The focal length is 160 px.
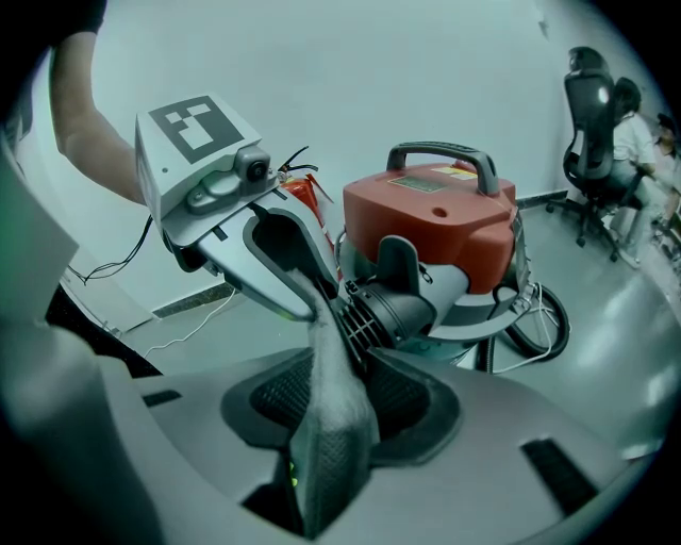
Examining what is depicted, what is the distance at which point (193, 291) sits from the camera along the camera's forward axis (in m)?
0.724

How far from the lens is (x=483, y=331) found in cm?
13.2

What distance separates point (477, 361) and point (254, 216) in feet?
1.907

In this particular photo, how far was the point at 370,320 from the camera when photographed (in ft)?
0.363

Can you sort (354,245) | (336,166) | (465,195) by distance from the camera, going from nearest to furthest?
(465,195)
(354,245)
(336,166)

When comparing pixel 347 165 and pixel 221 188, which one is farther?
pixel 347 165

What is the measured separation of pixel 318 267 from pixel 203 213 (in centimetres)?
9.7

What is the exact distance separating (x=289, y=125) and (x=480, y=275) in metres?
0.582

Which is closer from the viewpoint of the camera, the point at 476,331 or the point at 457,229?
the point at 457,229

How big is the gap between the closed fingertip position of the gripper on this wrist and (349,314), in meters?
0.026

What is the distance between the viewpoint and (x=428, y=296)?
11.1cm

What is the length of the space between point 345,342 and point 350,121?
58.7 centimetres

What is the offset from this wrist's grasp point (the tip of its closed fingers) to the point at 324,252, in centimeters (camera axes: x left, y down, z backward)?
(0.8, -6.8, -3.4)

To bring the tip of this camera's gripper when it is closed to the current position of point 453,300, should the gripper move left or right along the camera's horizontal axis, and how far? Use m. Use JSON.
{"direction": "right", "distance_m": 0.108}

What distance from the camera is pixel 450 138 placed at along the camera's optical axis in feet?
1.436

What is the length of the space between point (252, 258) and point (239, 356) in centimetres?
62.5

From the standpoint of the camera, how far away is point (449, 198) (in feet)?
0.378

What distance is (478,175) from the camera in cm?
10.7

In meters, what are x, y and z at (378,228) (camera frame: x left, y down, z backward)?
(-0.034, -0.037, -0.138)

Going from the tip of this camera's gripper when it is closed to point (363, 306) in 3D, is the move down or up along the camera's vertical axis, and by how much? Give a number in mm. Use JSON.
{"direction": "up", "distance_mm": 26}

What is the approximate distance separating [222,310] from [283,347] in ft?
1.459

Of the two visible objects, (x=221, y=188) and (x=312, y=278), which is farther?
(x=312, y=278)

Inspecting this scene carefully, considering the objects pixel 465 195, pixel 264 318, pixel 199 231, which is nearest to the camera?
pixel 199 231

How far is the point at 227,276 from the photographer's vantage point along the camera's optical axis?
0.098 metres

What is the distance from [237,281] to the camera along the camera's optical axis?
0.097 metres

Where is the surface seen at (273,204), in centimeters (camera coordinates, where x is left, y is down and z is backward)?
(5.7, -5.6, -12.6)

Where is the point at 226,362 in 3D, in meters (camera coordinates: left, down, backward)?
(0.451, 0.365, -0.500)
